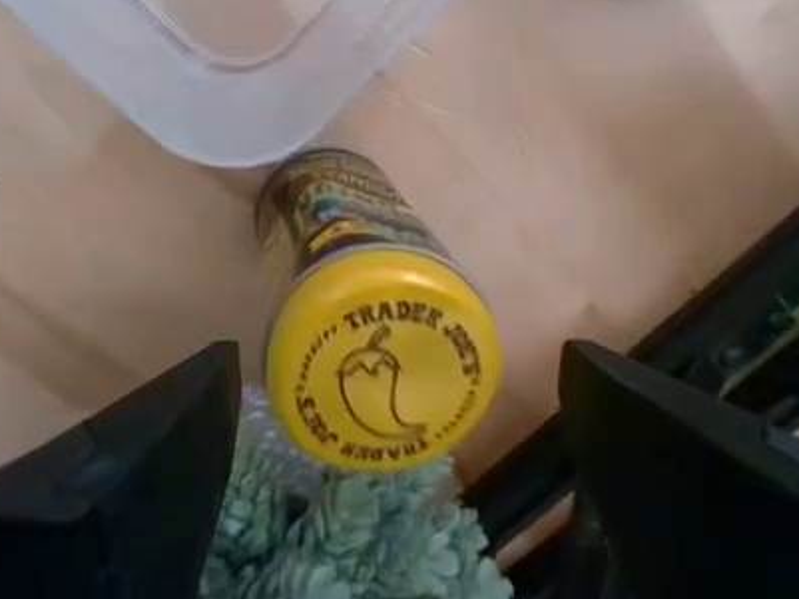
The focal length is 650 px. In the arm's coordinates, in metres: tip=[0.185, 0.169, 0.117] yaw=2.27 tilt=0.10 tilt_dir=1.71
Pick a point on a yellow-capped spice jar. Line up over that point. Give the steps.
Yellow-capped spice jar: at (373, 349)
Going straight down, the gripper lands at: (396, 316)
Offset right in the image ≈ -0.004 m
Offset up in the image ≈ -0.007 m
Image right, in the arm's axes = (cos(yaw), sin(yaw)) = (cos(2.27), sin(2.27)) = (-0.644, 0.765)
Image up, in the arm's axes = (-sin(yaw), cos(yaw)) = (-0.765, -0.644)
Move = offset right × image right + offset up × image up = -0.004 × (-0.644, 0.765) + (-0.007) × (-0.765, -0.644) = (0.008, 0.001) m
Goal = tip + move = (0.185, 0.169) + (0.008, 0.001) = (0.193, 0.170) m
Length of the move = √(0.008² + 0.001²) = 0.008 m
Already lined up (within 0.02 m)? 0.008 < 0.02, so yes
